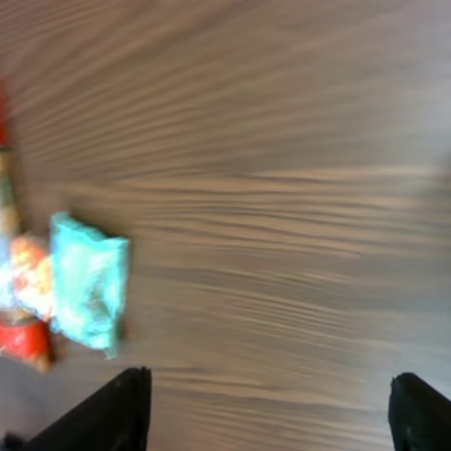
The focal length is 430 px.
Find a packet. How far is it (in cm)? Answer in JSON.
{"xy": [89, 255], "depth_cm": 35.9}
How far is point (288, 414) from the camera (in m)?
0.331
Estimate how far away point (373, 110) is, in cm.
23.1
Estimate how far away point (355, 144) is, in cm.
24.1
